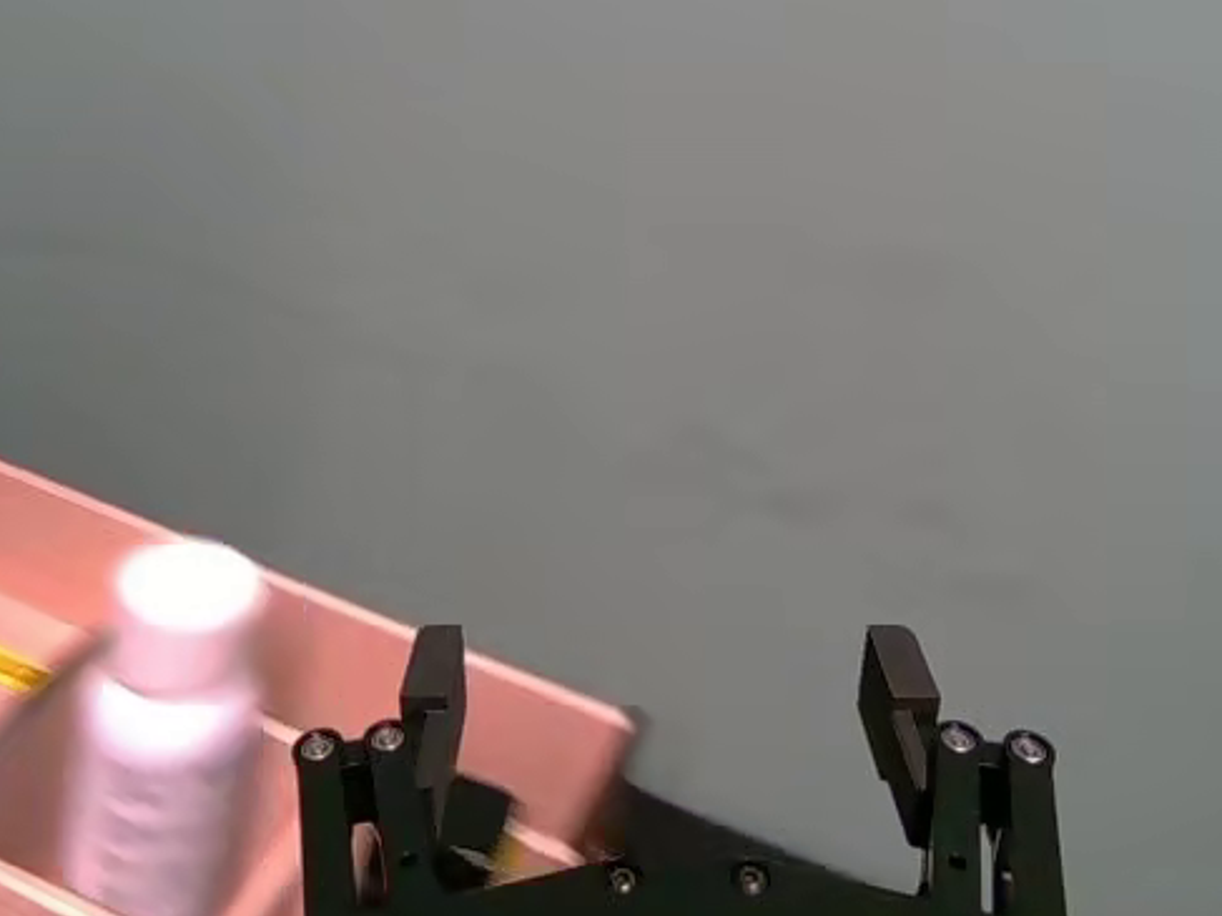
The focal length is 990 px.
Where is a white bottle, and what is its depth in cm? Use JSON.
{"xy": [169, 734], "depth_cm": 24.2}
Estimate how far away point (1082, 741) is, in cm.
45.2
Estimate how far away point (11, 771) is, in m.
0.277
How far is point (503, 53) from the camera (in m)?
0.437
